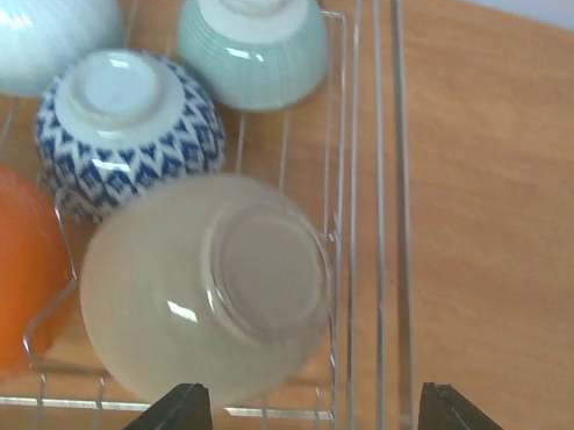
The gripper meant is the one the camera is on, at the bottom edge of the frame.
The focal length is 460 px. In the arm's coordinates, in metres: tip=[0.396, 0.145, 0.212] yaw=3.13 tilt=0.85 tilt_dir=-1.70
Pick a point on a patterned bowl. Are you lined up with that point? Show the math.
Patterned bowl: pixel (126, 123)
Spot straight below the gripper: (272, 427)
Error right in the image ≈ -0.088 m
Error up in the image ≈ 0.149 m
Image right, in the arm's axes = (cos(yaw), sin(yaw)) = (cos(3.13), sin(3.13)) = (-1.000, 0.012)
Image up, in the arm's axes = (-sin(yaw), cos(yaw)) = (-0.012, -1.000)
Move = error right × image right + error up × image up = -0.088 × (-1.000, 0.012) + 0.149 × (-0.012, -1.000) = (0.086, -0.150) m
Target = tip + move = (0.396, 0.145) + (0.086, -0.150) = (0.482, -0.005) m
Length of the move = √(0.086² + (-0.150)²) = 0.173 m
Lined up (within 0.02 m)? 0.173 ≥ 0.02, so no
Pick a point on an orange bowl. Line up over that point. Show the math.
Orange bowl: pixel (7, 264)
Spot straight below the gripper: (272, 427)
Error right in the image ≈ -0.115 m
Error up in the image ≈ 0.059 m
Image right, in the arm's axes = (cos(yaw), sin(yaw)) = (cos(3.13), sin(3.13)) = (-1.000, 0.012)
Image up, in the arm's axes = (-sin(yaw), cos(yaw)) = (-0.012, -1.000)
Move = error right × image right + error up × image up = -0.115 × (-1.000, 0.012) + 0.059 × (-0.012, -1.000) = (0.114, -0.060) m
Target = tip + move = (0.396, 0.145) + (0.114, -0.060) = (0.510, 0.085) m
Length of the move = √(0.114² + (-0.060)²) = 0.129 m
Lined up before the move (within 0.02 m)? 0.129 ≥ 0.02, so no
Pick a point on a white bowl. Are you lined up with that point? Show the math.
White bowl: pixel (18, 28)
Spot straight below the gripper: (272, 427)
Error right in the image ≈ -0.158 m
Error up in the image ≈ 0.210 m
Image right, in the arm's axes = (cos(yaw), sin(yaw)) = (cos(3.13), sin(3.13)) = (-1.000, 0.012)
Image up, in the arm's axes = (-sin(yaw), cos(yaw)) = (-0.012, -1.000)
Move = error right × image right + error up × image up = -0.158 × (-1.000, 0.012) + 0.210 × (-0.012, -1.000) = (0.155, -0.212) m
Target = tip + move = (0.396, 0.145) + (0.155, -0.212) = (0.551, -0.067) m
Length of the move = √(0.155² + (-0.212)²) = 0.263 m
Lined up (within 0.02 m)? 0.263 ≥ 0.02, so no
